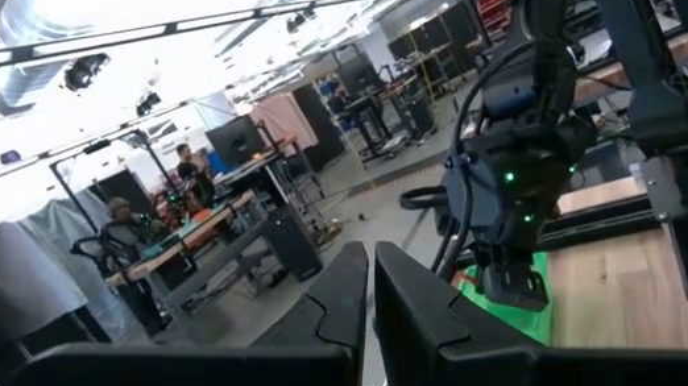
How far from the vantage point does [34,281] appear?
13.212 feet

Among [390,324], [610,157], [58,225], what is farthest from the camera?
[58,225]

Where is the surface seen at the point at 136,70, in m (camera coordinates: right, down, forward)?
(-2.381, -1.404, 4.795)

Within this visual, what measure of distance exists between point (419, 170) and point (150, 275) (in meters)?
2.922

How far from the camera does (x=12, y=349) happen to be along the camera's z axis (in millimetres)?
3738

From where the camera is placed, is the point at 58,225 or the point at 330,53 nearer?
the point at 58,225

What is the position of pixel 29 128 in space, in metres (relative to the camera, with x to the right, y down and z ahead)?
(-3.261, -0.669, 4.297)

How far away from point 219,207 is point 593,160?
10.118 ft

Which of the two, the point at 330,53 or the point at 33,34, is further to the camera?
the point at 330,53

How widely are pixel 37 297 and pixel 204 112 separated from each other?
2684mm

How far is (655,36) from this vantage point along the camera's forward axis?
490 mm

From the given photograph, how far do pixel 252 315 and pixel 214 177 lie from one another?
1589 mm

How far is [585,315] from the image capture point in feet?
1.659

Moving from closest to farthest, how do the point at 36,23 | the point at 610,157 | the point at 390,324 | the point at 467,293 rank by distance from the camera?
the point at 390,324
the point at 467,293
the point at 610,157
the point at 36,23

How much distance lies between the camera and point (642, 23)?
19.27 inches

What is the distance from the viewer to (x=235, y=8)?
4543 mm

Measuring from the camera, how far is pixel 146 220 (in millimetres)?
3489

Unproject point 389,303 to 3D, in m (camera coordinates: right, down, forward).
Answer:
(0.009, 0.022, 0.085)

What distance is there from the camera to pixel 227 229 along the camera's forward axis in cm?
408.2

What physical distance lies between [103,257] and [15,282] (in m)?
1.214

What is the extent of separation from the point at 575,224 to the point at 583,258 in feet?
0.283

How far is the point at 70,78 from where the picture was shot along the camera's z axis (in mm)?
4217
